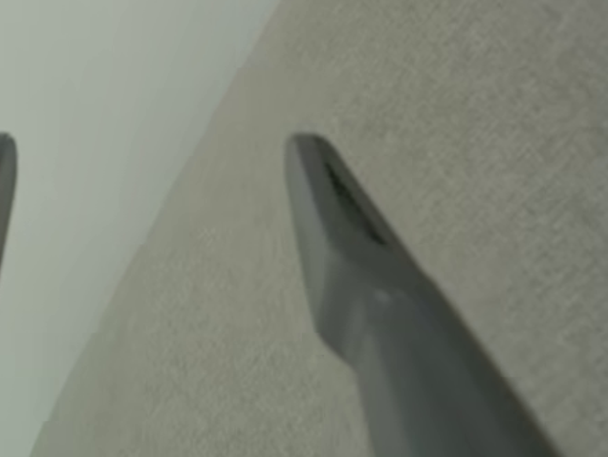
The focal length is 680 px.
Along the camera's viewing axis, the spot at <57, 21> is 0.575 m out.
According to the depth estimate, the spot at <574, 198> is 0.198 m from the camera.
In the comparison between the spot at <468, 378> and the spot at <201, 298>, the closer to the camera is the spot at <468, 378>.
